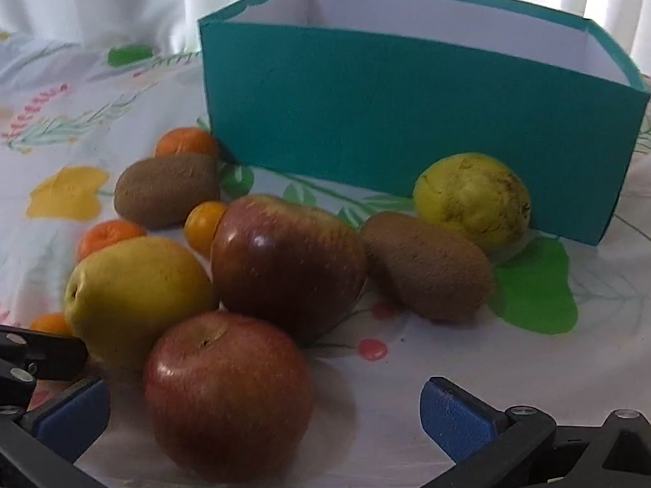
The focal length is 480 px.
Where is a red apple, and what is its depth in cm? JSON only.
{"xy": [225, 383], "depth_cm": 15.0}
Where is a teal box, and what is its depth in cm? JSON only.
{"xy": [332, 77], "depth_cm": 26.7}
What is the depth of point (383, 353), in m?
0.214
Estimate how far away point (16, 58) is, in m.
0.510
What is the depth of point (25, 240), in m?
0.293
